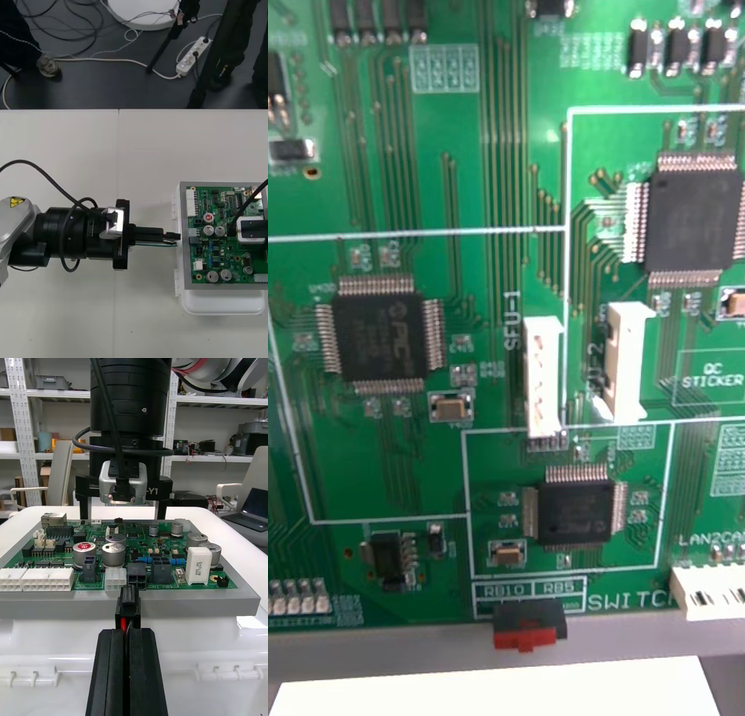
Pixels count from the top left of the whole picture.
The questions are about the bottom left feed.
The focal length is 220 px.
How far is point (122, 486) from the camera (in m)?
0.160
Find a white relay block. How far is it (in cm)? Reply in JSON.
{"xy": [198, 565], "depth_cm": 14.6}
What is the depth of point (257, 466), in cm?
157.5
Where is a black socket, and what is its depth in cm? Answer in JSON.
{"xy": [137, 576], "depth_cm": 14.6}
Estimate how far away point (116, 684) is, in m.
0.078
